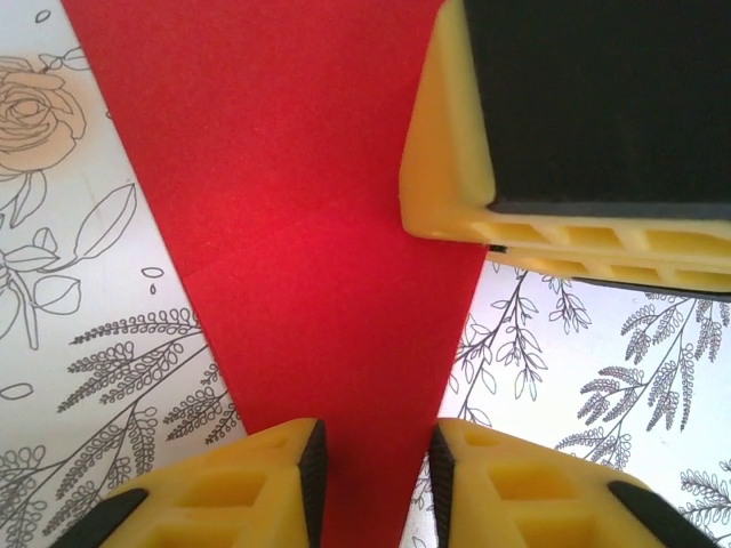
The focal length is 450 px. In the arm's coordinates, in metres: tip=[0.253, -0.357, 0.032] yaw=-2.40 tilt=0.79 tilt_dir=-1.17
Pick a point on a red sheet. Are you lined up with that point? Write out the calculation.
Red sheet: at (259, 113)
Spot straight below the gripper: (362, 434)
Error right in the image: about -0.029 m
Error up in the image: about 0.079 m
Image right, in the arm's axes = (cos(yaw), sin(yaw)) = (cos(-2.40), sin(-2.40)) = (-0.737, -0.675)
Image up, in the arm's axes = (-sin(yaw), cos(yaw)) = (0.675, -0.737)
Move = error right * image right + error up * image up = -0.029 * (-0.737, -0.675) + 0.079 * (0.675, -0.737) = (0.075, -0.039) m
Goal = tip + move = (0.253, -0.357) + (0.075, -0.039) = (0.328, -0.396) m
Length of the move = sqrt(0.075^2 + (-0.039)^2) = 0.085 m
Lined up (within 0.02 m)? 0.085 >= 0.02, so no
